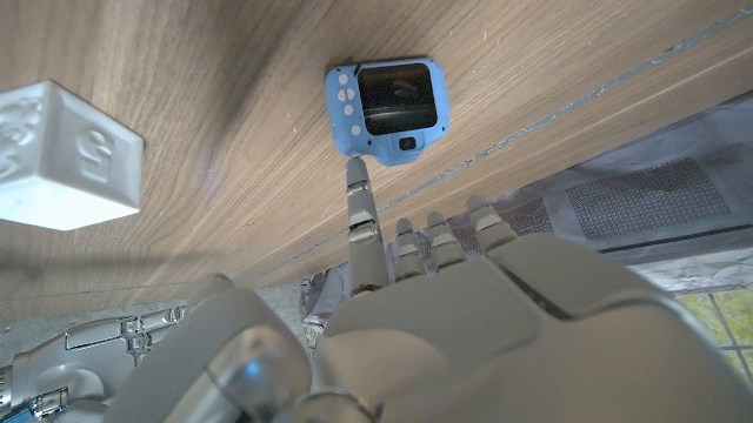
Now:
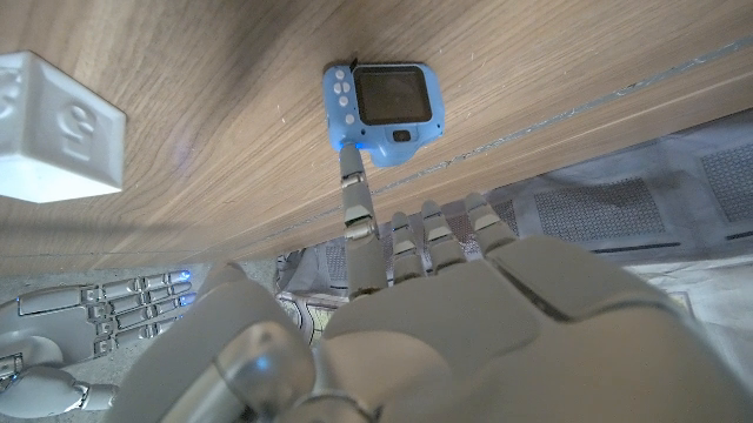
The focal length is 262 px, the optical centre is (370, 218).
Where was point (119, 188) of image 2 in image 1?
[136, 209]
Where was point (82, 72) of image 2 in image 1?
[99, 97]
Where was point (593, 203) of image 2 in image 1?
[637, 191]
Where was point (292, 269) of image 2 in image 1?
[317, 292]
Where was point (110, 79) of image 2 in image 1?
[125, 102]
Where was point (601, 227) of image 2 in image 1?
[650, 215]
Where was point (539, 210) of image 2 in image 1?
[574, 205]
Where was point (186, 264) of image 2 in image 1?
hidden
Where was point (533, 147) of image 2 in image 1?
[560, 135]
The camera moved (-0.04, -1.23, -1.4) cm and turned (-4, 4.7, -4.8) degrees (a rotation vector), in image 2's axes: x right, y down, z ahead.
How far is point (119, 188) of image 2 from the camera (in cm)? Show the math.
Same point in image 1: (136, 209)
Lens distortion: small
Without the rotation = (136, 209) rotated by (4, -4.7, 4.8) degrees = (95, 167)
Parallax in x = 95 - 119 = -24 px
Pixels from centre = 95 - 370 = -275 px
Depth = (focal length · move right - pixels from centre · move ahead) / parallax = (262 · (-0.04) - (-275) · (-1.4)) / (-24) = (-10.48 - 385) / (-24) = -395.48 / (-24) = 16.5 cm
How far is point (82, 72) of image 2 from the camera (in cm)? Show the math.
Same point in image 1: (99, 97)
Lens distortion: small, but non-square pixels can throw off triangulation
Depth by eye ≈ 14.9 cm
